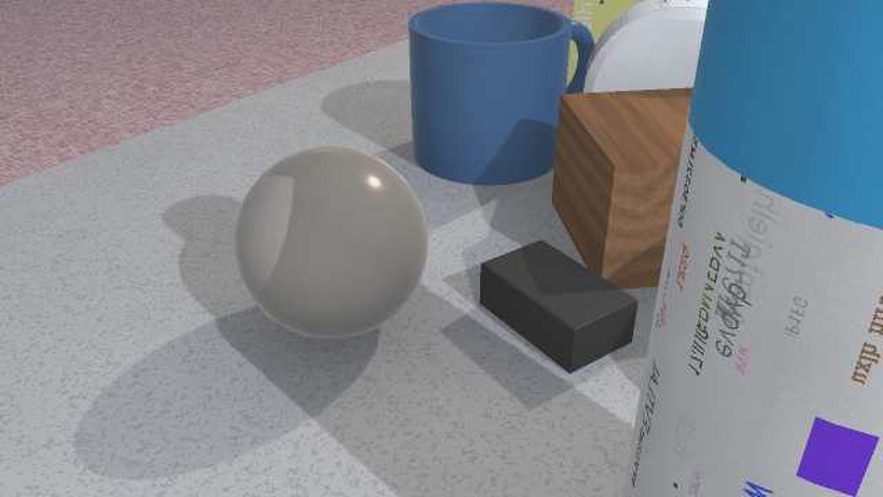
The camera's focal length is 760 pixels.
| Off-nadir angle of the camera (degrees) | 59° |
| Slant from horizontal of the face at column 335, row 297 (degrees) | 90° |
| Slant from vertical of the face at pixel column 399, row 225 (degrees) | 27° |
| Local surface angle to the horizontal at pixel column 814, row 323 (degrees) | 90° |
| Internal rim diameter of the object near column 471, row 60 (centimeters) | 7 cm |
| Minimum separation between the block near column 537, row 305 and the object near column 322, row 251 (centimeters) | 2 cm |
